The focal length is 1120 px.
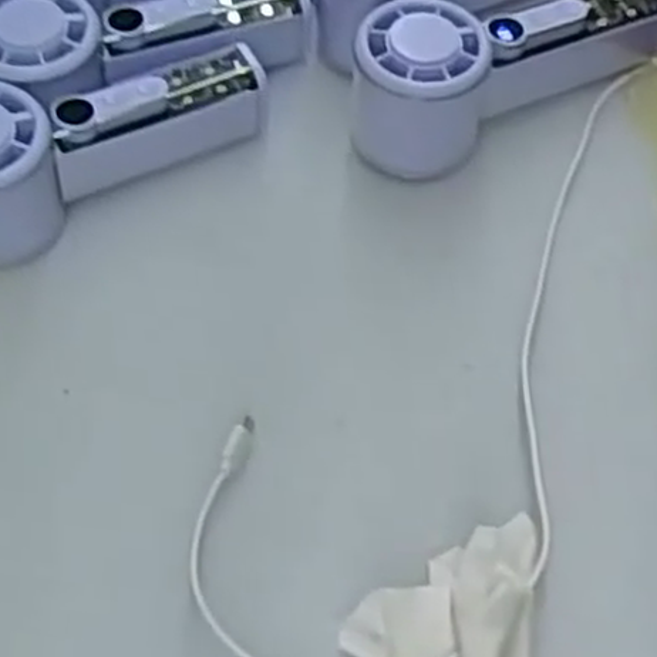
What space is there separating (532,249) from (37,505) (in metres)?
0.231

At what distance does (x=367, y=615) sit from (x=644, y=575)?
0.103 meters

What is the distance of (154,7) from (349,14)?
8.7 centimetres

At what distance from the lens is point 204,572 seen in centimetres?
40.6

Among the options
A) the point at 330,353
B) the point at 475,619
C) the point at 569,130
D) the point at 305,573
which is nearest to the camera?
the point at 475,619

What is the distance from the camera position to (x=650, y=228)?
484 mm

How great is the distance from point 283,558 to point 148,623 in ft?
0.185

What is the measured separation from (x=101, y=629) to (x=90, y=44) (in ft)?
0.803

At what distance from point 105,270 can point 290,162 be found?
0.099 metres

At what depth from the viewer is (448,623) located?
0.384m

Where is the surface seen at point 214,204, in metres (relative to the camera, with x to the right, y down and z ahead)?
(-0.051, -0.055, 0.503)

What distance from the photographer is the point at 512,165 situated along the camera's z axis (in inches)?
20.07

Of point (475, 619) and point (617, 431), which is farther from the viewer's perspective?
point (617, 431)

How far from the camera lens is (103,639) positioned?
416 mm

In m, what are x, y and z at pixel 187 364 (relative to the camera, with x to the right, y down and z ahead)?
(-0.058, 0.015, 0.464)

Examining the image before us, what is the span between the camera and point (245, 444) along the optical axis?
0.434m

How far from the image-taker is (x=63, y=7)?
1.613ft

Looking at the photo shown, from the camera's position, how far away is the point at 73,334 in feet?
1.531

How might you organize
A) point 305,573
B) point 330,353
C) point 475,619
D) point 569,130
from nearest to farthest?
point 475,619, point 305,573, point 330,353, point 569,130

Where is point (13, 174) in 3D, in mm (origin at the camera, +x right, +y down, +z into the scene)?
(-124, -61, 450)

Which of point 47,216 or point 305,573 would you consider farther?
point 47,216

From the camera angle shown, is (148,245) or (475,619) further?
(148,245)

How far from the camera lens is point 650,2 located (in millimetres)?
514
